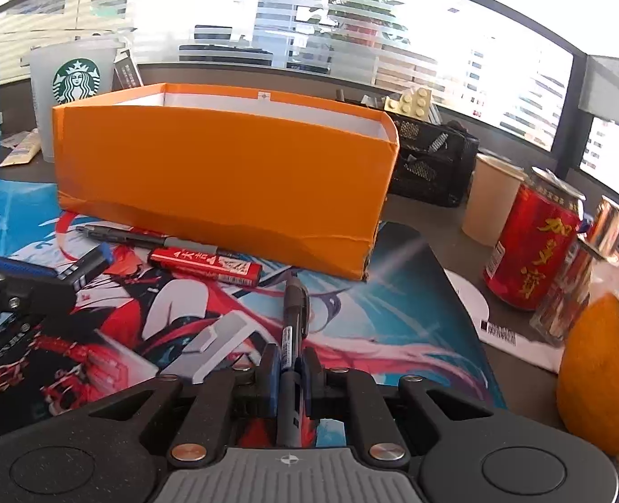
In this image, the depth of the spot at pixel (x=508, y=469) is roughly 44 millimetres.
The camera is separated from the spot at pixel (x=262, y=341) by 182 millimetres.
The estimated depth of the spot at pixel (x=206, y=200) from the camera is 228 millimetres.
The camera sees the spot at pixel (x=156, y=142) at a depth of 212 millimetres.
In this image, the depth of the spot at pixel (x=165, y=51) is roughly 466 millimetres.
